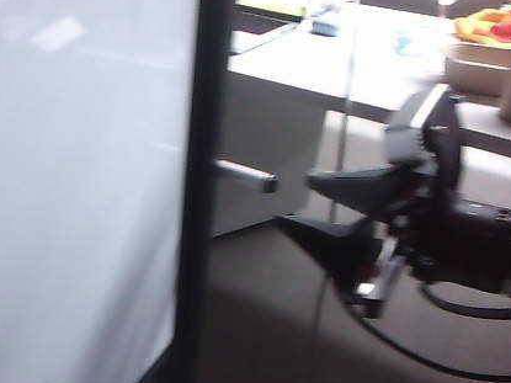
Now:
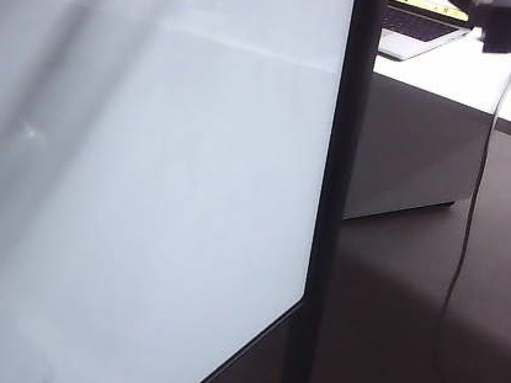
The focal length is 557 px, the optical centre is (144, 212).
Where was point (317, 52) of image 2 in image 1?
out of view
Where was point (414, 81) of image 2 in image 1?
[256, 73]
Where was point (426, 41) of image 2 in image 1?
[259, 34]
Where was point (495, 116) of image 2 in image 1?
[346, 100]
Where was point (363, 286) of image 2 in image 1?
[222, 313]
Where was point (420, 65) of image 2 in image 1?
[259, 58]
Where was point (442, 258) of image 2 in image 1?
[292, 272]
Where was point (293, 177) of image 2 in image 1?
[146, 155]
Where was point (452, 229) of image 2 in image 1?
hidden
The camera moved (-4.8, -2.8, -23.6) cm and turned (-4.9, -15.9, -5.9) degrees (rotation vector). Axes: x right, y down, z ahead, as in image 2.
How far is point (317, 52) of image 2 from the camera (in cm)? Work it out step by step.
Same point in image 1: out of view, so can't triangulate
Depth ≈ 52.1 cm
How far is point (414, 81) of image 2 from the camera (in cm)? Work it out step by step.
Same point in image 1: (256, 73)
Lens distortion: small
Without the rotation = (256, 73) rotated by (4.9, 15.9, 5.9) degrees = (456, 25)
Shift in y = 25 - 81 = -56 px
Pixels from centre = 25 - 212 = -187 px
Depth = (focal length · move down - pixels from centre · move ahead) / shift = (557 · (-2.8) - (-187) · (-23.6)) / (-56) = (-1559.6 - 4413.2) / (-56) = -5972.8 / (-56) = 106.7 cm
